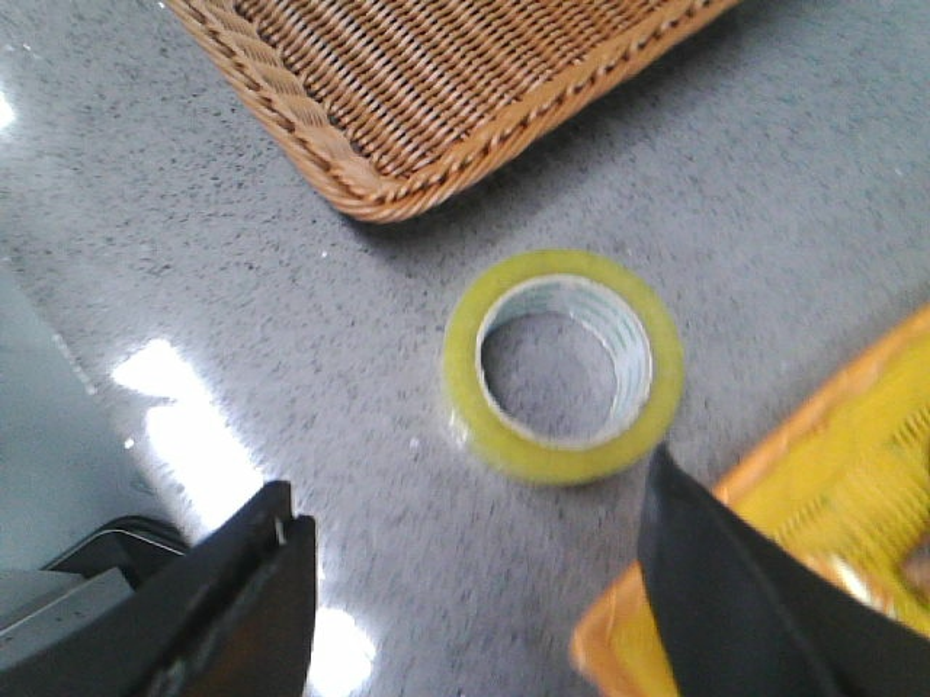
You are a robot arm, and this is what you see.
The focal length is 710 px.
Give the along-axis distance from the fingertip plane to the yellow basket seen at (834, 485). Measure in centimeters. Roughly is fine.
The yellow basket seen at (834, 485): 21 centimeters.
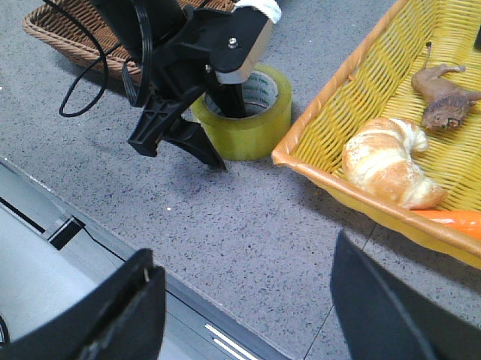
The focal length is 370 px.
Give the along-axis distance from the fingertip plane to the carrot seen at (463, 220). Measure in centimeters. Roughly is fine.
The carrot seen at (463, 220): 16 centimeters.
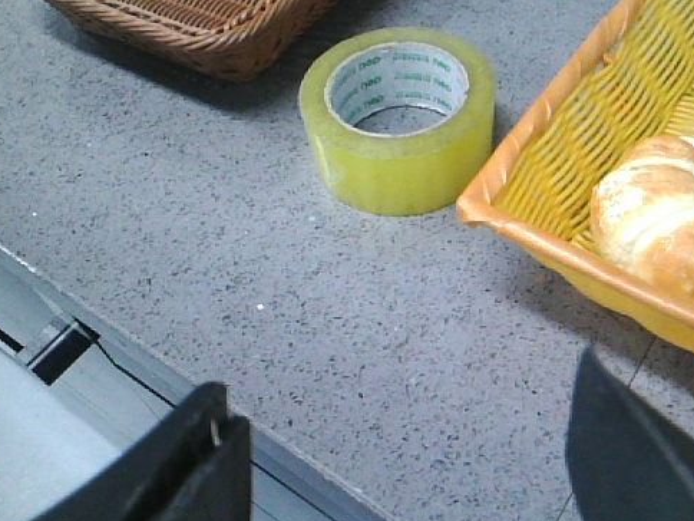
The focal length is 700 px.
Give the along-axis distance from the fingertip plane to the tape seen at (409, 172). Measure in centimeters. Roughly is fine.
The tape seen at (409, 172): 26 centimeters.
